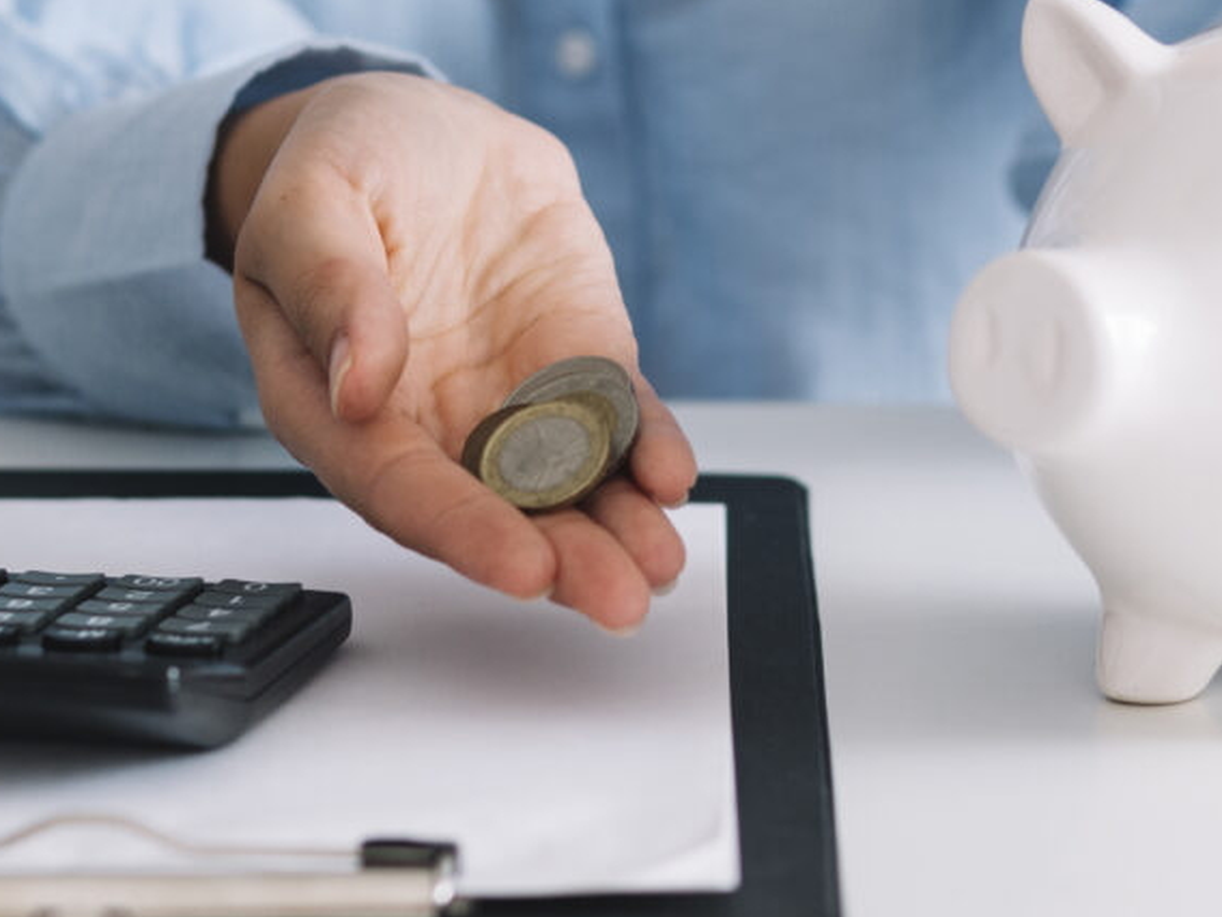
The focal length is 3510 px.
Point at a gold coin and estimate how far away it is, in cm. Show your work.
Pixel: (543, 450)
Edge pixels: (467, 468), (612, 435)
Apparent size = sqrt((612 - 467)**2 + (468 - 435)**2) = 149 px
Actual size ~ 2.6 cm
Depth = focal length * actual size / apparent size = 3510 * 2.6 / 149 = 61.2 cm
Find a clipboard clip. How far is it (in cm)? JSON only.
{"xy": [80, 887], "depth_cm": 52.7}
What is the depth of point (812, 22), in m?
1.029
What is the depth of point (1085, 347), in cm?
56.2
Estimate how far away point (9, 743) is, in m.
0.570
